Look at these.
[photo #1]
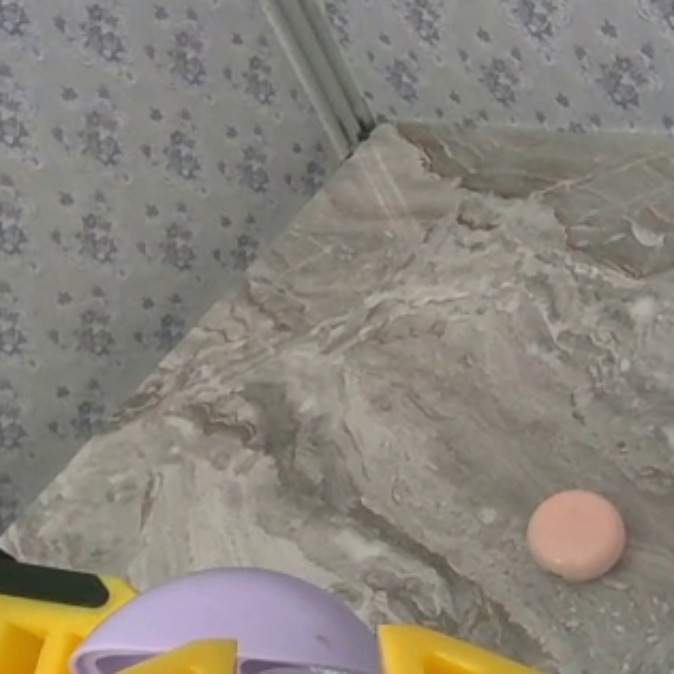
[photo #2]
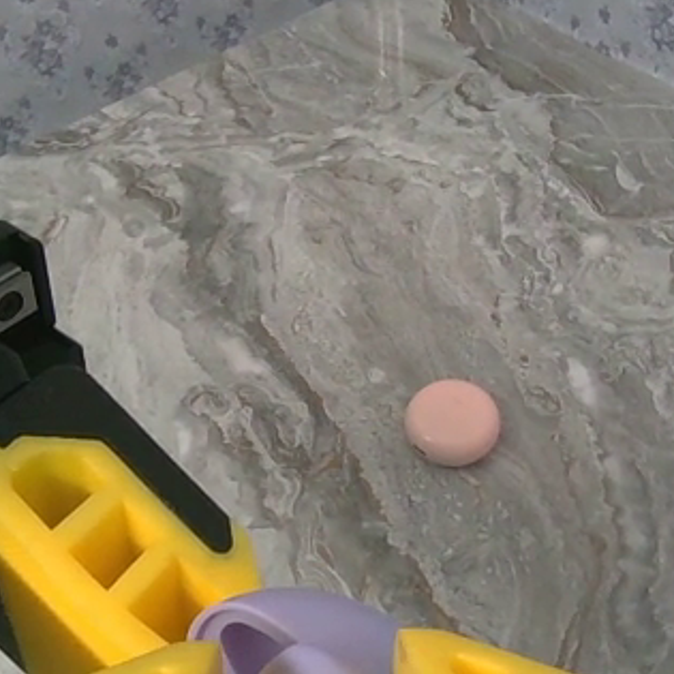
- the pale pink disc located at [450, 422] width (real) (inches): 2.0
